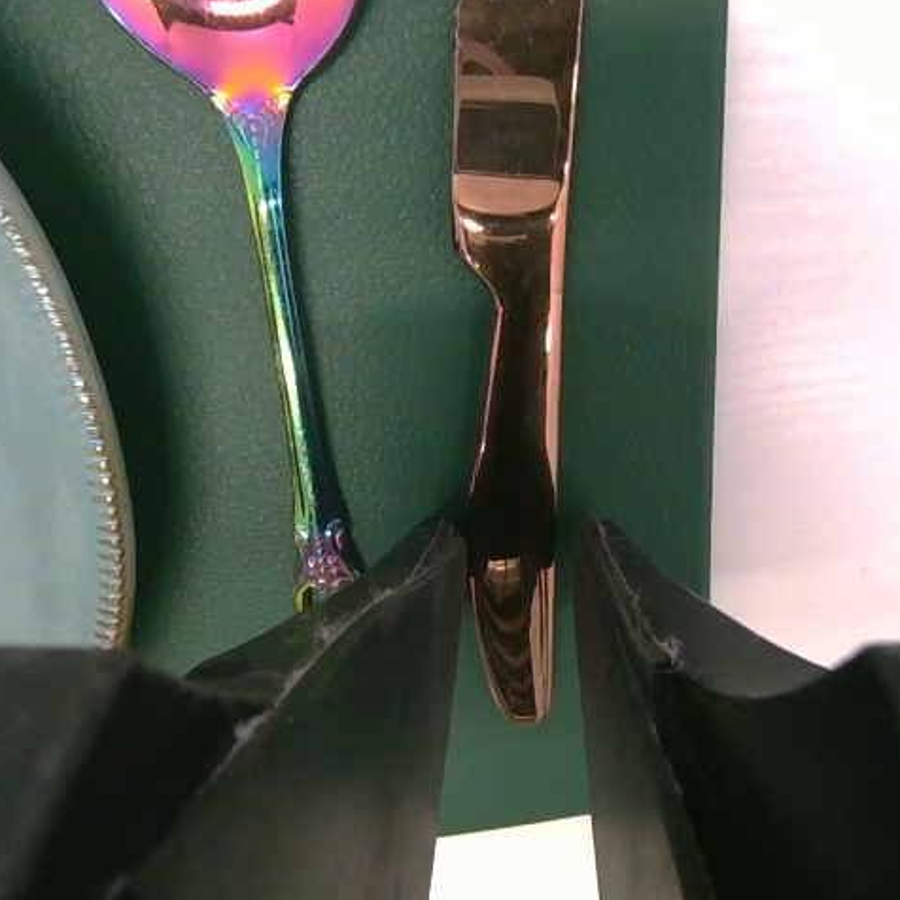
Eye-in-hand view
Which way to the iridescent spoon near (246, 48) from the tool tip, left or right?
Left, I think.
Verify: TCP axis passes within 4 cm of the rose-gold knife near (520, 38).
No.
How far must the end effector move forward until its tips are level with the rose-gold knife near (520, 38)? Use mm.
Still 43 mm.
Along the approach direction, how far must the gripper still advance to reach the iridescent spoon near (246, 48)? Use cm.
About 3.5 cm, forward only.
